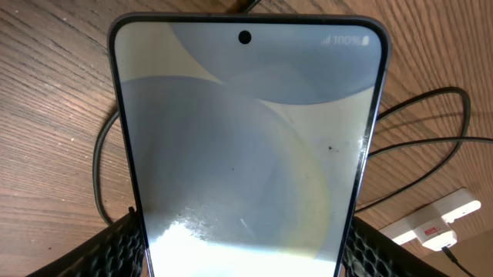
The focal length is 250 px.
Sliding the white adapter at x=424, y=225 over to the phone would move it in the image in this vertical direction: up.
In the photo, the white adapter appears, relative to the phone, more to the right.
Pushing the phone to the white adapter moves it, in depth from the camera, farther
